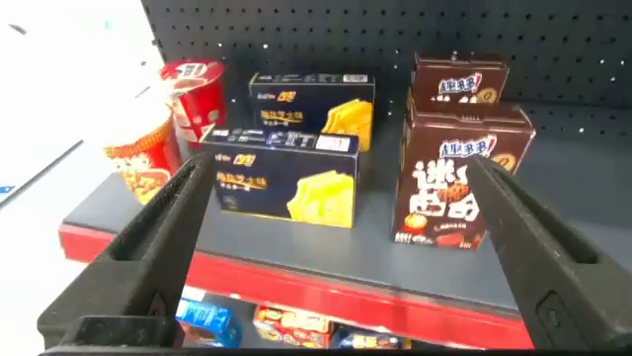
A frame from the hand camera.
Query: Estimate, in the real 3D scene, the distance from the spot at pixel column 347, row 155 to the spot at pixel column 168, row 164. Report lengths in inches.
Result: About 8.0 in apart.
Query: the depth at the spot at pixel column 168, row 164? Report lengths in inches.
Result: It's roughly 14.2 in from the lens.
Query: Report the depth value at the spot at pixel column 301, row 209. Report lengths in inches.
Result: Depth: 13.5 in.
